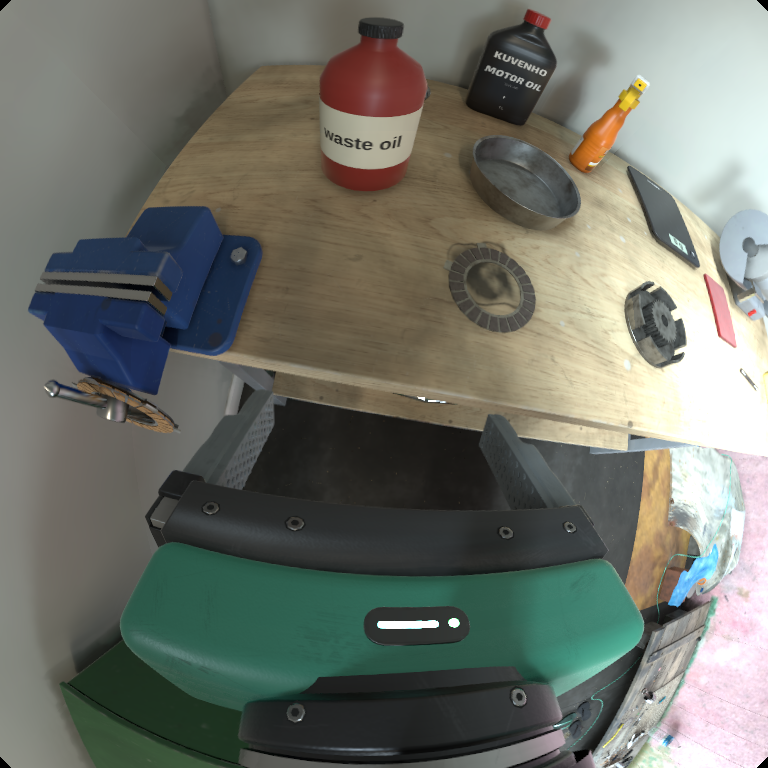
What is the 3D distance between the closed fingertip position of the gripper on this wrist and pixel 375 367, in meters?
0.130

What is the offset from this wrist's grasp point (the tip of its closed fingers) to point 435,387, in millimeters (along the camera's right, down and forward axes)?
(48, -15, 129)

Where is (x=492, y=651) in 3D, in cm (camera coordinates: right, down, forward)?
(1.9, 4.7, 4.0)

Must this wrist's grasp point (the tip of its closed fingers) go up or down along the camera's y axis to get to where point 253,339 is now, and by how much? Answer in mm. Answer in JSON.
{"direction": "up", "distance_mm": 60}

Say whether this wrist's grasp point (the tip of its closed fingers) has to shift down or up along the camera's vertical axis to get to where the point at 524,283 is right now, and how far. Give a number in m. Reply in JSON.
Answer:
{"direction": "up", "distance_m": 0.132}

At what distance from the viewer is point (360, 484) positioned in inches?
43.57

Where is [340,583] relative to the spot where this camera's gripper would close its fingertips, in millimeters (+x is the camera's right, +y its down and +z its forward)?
(-7, 19, -111)

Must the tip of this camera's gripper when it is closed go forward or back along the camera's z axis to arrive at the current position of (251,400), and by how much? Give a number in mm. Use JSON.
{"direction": "back", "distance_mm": 23}

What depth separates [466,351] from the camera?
30.4 centimetres

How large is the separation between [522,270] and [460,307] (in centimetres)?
10.1

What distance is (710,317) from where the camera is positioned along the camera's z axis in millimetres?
395

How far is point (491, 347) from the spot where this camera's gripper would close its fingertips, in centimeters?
18.9

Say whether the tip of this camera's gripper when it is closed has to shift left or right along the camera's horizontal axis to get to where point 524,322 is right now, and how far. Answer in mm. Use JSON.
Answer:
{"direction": "right", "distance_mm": 150}

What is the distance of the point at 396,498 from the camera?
43.72 inches

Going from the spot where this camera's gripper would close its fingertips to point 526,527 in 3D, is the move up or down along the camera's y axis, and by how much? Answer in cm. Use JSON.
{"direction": "down", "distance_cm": 1.8}

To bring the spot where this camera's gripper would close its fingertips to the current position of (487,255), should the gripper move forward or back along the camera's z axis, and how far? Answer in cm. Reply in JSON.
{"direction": "forward", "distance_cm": 16.5}

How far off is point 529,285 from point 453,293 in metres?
0.098

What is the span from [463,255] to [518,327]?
9.8 cm

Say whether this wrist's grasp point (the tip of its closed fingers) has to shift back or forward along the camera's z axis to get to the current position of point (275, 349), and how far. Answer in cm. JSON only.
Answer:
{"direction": "forward", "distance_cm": 11.8}

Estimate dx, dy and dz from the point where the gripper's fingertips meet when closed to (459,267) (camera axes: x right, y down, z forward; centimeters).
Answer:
(8.1, -14.2, 15.6)
